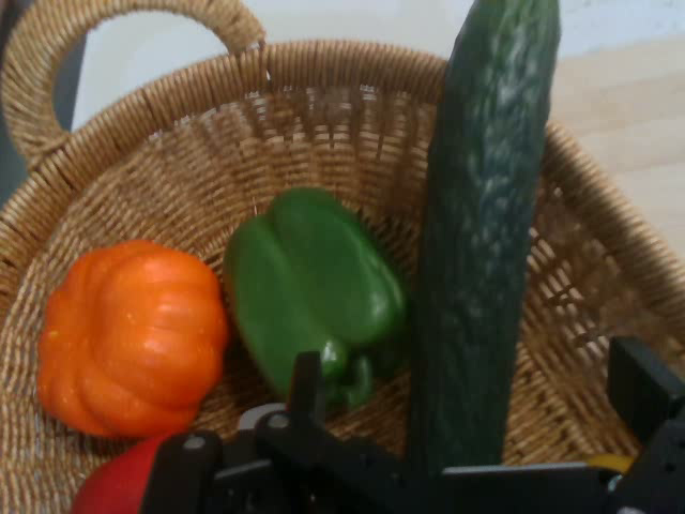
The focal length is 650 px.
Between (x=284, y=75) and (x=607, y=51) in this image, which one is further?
(x=607, y=51)

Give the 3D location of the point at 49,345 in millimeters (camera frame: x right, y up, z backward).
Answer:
(-111, -34, -248)

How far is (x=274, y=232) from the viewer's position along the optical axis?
0.819 ft

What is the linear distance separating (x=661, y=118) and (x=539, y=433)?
0.164 m

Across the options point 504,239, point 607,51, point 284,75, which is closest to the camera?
point 504,239

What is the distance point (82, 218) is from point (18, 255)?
0.097ft

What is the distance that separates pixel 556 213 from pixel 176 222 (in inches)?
6.64

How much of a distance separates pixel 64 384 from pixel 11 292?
51 mm

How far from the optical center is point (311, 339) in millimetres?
228

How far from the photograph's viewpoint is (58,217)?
26.8 cm

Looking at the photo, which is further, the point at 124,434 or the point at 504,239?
the point at 124,434

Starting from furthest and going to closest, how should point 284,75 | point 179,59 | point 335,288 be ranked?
point 179,59 → point 284,75 → point 335,288

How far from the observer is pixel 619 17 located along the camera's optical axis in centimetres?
35.4

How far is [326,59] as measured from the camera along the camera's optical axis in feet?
0.868

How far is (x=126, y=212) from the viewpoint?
0.290m

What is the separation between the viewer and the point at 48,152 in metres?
0.256

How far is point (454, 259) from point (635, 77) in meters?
0.185

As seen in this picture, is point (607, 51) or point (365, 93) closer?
point (365, 93)

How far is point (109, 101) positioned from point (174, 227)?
116 mm

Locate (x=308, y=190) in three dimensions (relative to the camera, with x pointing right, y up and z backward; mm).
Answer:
(-14, 27, -263)

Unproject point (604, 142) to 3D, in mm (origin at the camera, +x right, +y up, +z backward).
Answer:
(125, 54, -313)

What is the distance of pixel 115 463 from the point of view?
22.4cm

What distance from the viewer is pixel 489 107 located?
0.206 meters
